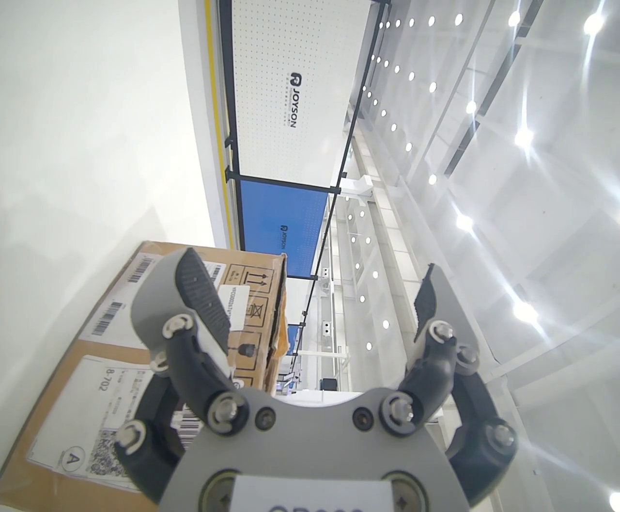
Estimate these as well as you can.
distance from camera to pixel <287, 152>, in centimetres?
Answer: 217 centimetres
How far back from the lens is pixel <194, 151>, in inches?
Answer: 14 inches
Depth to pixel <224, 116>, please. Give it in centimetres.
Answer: 201 centimetres
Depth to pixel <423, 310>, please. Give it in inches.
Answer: 4 inches
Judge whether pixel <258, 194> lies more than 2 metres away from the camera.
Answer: yes
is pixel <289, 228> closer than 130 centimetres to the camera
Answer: no
